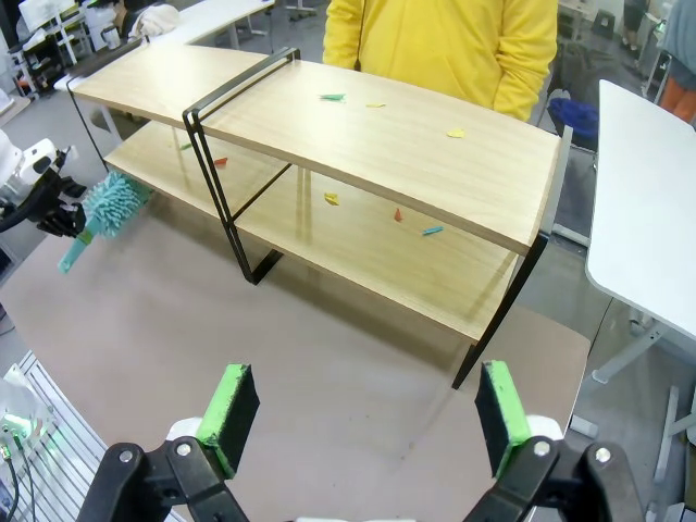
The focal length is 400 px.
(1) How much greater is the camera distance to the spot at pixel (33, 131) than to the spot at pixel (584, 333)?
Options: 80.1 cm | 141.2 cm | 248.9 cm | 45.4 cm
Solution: 141.2 cm
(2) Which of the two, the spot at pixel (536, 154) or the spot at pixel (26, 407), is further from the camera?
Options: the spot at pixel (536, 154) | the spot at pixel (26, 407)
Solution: the spot at pixel (26, 407)
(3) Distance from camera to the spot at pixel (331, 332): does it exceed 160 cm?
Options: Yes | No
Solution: No
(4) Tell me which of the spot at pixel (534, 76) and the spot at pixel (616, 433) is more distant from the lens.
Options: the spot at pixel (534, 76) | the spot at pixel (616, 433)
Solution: the spot at pixel (616, 433)
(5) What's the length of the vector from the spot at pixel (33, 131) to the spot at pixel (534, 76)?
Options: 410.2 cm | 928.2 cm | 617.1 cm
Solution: 410.2 cm
